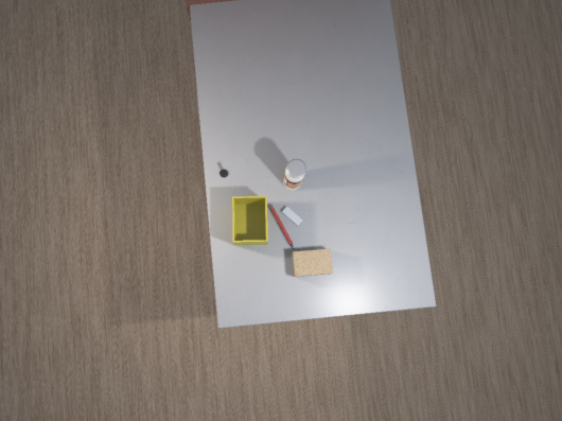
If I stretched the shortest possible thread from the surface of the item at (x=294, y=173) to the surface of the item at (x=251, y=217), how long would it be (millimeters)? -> 72
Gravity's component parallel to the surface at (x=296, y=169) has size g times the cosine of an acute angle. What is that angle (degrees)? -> 89
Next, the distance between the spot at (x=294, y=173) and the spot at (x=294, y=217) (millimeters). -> 155
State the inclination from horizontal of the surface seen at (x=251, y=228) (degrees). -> 0
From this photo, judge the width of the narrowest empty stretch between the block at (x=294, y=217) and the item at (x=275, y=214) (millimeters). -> 14
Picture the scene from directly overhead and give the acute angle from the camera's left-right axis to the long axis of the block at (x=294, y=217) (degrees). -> 42
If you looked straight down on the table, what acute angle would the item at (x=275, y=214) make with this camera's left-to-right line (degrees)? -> 62
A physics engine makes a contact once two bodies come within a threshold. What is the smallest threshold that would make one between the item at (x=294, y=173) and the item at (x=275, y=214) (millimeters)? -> 66
